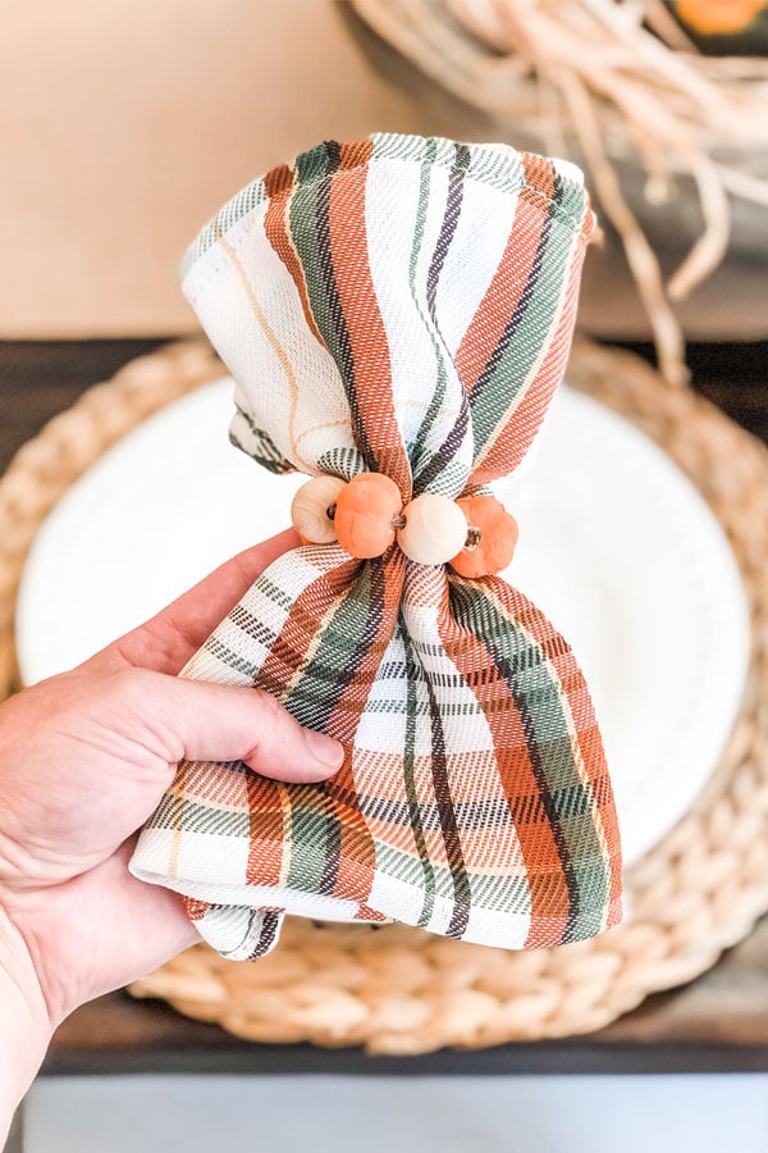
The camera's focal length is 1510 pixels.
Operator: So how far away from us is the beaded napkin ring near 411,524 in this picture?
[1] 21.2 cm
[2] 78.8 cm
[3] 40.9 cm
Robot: 3
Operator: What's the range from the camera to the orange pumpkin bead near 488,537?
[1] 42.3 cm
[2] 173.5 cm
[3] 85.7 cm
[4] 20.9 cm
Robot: 1
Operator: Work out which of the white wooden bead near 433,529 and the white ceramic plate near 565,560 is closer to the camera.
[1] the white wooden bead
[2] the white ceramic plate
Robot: 1
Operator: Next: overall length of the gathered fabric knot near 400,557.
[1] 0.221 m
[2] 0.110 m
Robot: 1
